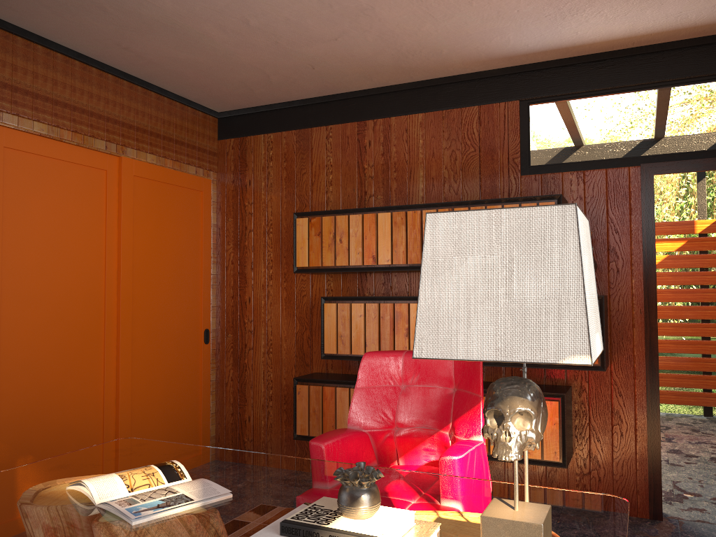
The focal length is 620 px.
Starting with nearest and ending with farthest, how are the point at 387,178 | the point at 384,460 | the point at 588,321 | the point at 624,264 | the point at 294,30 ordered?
the point at 588,321, the point at 384,460, the point at 294,30, the point at 624,264, the point at 387,178

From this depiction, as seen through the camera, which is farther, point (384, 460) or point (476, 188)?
point (476, 188)

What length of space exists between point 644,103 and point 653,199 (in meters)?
0.54

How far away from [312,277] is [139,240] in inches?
45.2

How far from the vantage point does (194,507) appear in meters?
1.69

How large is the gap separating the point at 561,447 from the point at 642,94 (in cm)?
199

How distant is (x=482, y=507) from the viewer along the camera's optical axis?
1.67 meters

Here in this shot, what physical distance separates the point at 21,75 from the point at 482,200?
251 cm

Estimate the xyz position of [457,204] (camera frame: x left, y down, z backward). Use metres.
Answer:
(-0.57, -0.37, -3.55)

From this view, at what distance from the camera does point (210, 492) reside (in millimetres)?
1760

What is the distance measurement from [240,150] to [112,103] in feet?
3.40

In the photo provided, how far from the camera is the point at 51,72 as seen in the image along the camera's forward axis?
3.33 meters

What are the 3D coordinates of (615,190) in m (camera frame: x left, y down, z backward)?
(-1.44, -0.44, -3.47)

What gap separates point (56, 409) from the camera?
133 inches

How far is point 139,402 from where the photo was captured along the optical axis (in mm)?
3888

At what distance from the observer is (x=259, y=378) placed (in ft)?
14.4

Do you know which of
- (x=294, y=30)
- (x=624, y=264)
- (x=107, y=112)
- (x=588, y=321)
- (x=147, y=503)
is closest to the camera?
(x=588, y=321)

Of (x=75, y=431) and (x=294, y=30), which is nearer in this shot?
(x=294, y=30)

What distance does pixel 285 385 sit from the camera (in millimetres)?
4313

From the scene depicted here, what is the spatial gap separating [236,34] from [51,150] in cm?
119

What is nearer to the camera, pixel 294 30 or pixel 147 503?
pixel 147 503

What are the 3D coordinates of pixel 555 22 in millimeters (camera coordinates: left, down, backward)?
(-994, -1237, -3122)

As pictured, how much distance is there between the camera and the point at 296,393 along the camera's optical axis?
3.91 m
